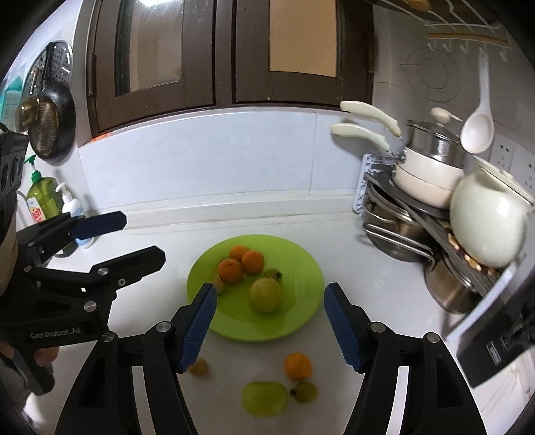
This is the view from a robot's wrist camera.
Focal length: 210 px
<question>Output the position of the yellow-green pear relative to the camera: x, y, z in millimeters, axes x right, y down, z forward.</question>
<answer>-8, 89, 271</answer>
